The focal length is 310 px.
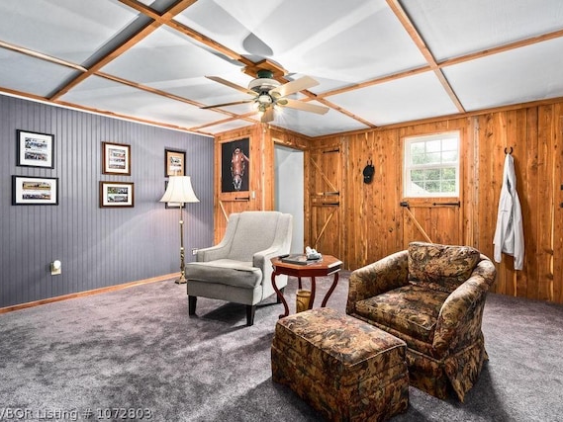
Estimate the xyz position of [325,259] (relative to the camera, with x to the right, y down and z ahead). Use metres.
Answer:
(0.42, 0.46, 2.95)

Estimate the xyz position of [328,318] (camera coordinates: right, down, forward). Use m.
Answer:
(0.30, 0.68, 1.95)

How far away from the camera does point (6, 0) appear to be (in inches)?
76.4

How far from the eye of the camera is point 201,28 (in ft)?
7.24

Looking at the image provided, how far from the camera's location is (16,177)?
355 cm

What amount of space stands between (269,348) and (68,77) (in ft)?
10.4

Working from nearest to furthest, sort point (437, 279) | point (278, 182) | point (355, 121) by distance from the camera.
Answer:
point (437, 279) → point (355, 121) → point (278, 182)

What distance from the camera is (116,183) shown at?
4370 mm

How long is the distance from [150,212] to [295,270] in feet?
9.85

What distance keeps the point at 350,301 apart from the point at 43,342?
8.38 feet

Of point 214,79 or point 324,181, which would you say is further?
point 324,181

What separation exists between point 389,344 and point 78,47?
10.1ft

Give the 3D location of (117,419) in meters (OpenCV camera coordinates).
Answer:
(-0.88, 1.12, 1.70)

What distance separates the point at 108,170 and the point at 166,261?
1591mm

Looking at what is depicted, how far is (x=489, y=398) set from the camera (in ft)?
5.93

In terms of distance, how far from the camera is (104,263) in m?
4.25

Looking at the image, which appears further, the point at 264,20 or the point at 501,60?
the point at 501,60

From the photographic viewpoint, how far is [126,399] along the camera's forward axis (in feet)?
6.08

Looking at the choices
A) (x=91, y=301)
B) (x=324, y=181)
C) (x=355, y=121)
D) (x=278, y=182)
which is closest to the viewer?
(x=91, y=301)

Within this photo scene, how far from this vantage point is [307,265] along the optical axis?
105 inches

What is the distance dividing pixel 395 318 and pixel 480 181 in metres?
3.04

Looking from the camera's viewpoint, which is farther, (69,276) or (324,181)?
(324,181)

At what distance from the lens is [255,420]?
1666 mm
